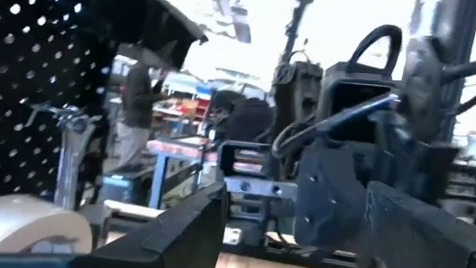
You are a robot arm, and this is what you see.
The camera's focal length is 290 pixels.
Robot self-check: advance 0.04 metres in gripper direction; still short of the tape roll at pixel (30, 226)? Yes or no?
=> Yes
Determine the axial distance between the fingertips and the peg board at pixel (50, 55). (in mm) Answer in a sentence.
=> Only counting the approach direction, the peg board at pixel (50, 55) is forward of the fingertip plane by 199 millimetres.
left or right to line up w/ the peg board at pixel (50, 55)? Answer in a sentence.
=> Relative to the gripper, the peg board at pixel (50, 55) is on the left.
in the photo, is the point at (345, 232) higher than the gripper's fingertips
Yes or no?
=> No.
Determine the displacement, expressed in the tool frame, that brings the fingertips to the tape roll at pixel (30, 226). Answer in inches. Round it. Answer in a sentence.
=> Move the gripper 6 inches left, 2 inches down and 2 inches forward.
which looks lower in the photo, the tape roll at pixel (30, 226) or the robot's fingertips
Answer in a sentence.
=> In the photo, the tape roll at pixel (30, 226) appears lower than the robot's fingertips.
